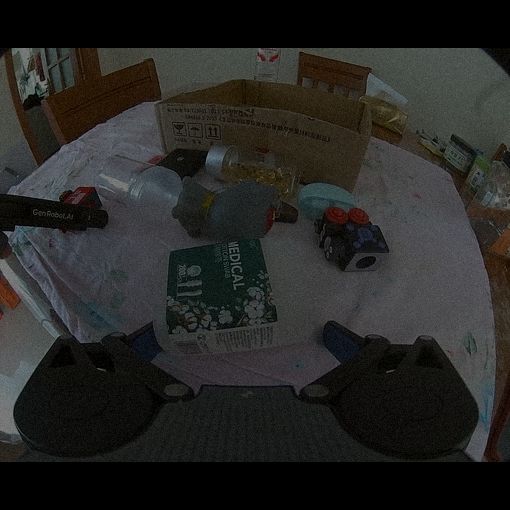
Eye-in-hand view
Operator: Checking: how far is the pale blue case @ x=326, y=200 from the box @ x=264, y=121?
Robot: Just about 4.0 in.
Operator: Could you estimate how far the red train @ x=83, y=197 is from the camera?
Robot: Close to 7.5 in.
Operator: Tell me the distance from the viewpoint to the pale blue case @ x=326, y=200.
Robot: Close to 8.0 in.
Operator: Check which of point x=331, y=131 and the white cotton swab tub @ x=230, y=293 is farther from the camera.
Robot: That would be point x=331, y=131.
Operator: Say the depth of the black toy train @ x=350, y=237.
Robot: Around 6.6 in.
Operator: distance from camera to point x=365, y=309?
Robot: About 6.3 in from the camera.
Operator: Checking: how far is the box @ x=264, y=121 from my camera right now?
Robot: It's 8.0 in away.
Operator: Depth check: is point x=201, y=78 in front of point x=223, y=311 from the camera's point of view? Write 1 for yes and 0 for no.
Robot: 0
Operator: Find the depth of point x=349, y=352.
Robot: The depth is 4.0 in.
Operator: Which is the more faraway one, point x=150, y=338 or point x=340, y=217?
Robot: I'd go with point x=340, y=217.
